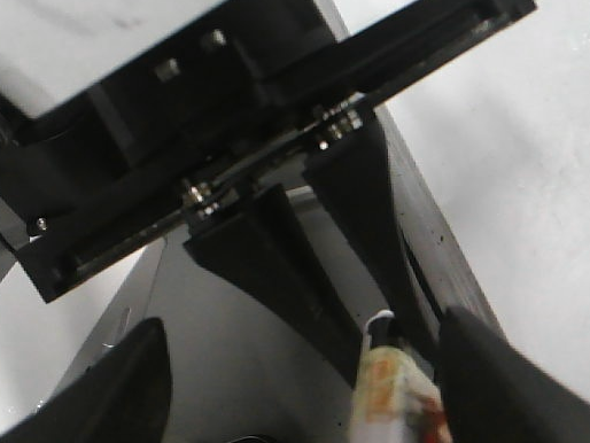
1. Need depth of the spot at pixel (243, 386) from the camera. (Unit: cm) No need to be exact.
117 cm
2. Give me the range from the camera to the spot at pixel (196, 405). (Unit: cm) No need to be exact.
116 cm
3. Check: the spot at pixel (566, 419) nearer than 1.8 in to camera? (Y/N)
N
